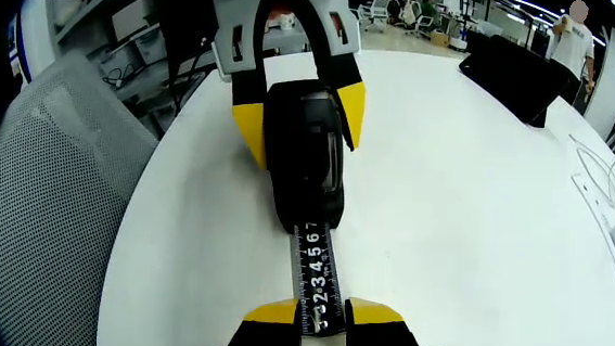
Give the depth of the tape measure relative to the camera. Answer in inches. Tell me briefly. The camera is 5.6 inches from the tape measure.
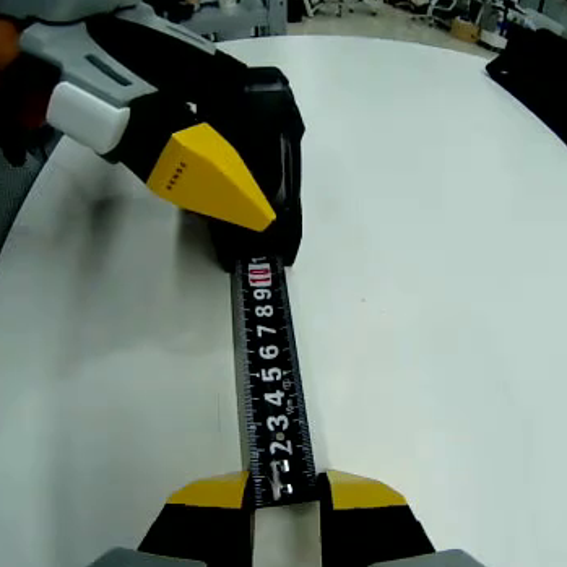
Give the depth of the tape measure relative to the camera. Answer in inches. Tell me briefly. The camera is 4.7 inches from the tape measure.
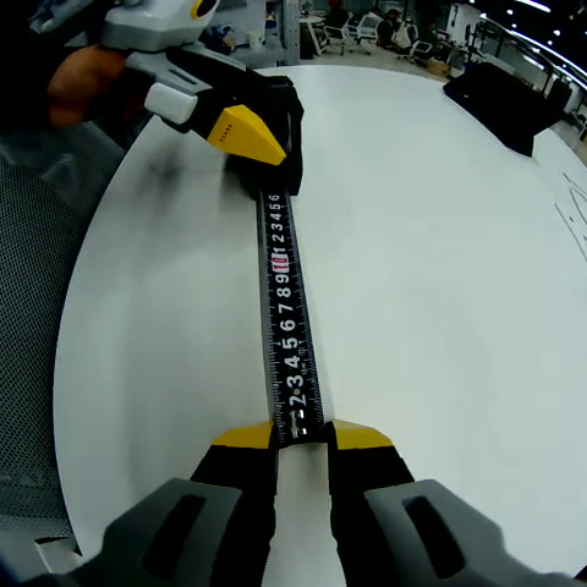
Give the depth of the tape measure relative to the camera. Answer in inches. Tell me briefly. The camera is 5.2 inches from the tape measure.
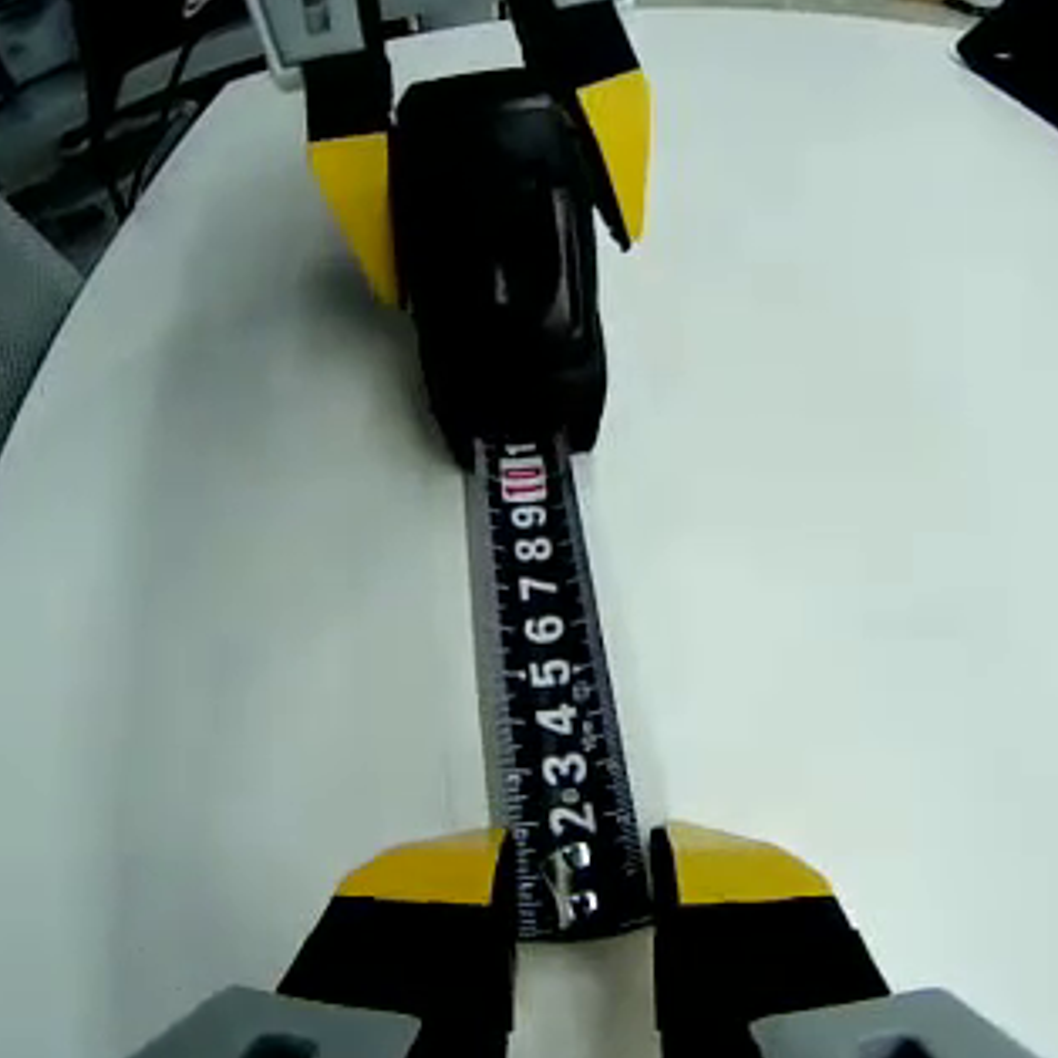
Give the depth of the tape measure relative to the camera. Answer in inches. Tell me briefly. The camera is 4.9 inches from the tape measure.
